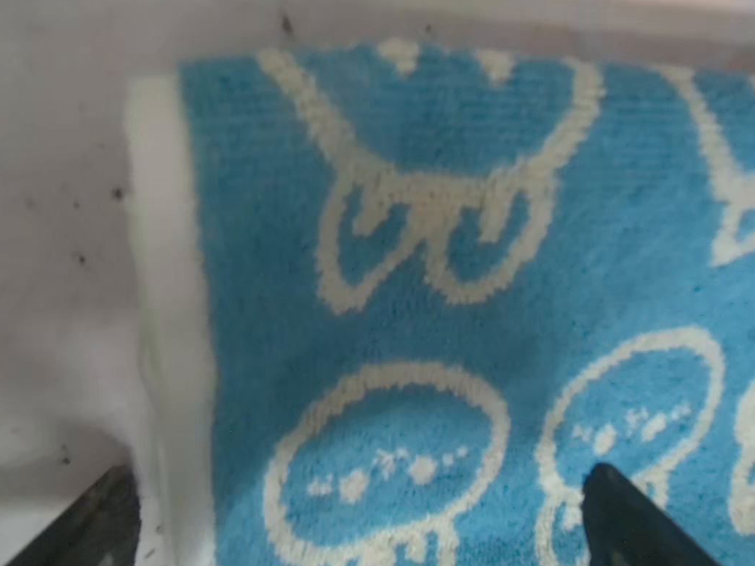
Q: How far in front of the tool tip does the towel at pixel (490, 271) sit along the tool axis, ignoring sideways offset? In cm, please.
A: 0.6 cm
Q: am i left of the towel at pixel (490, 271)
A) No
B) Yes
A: B
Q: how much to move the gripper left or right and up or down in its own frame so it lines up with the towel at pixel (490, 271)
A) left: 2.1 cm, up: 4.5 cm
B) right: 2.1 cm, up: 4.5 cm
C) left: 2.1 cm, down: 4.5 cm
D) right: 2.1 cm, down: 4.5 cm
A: B
